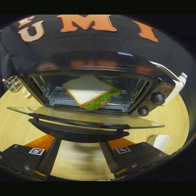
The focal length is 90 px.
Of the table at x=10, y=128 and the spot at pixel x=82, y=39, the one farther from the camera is the spot at pixel x=82, y=39.
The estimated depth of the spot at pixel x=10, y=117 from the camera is 272 millimeters.
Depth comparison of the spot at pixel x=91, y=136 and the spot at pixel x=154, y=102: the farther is the spot at pixel x=154, y=102.
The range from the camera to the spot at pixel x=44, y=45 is 453 millimeters.
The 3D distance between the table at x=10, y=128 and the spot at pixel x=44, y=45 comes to 649 millimeters.
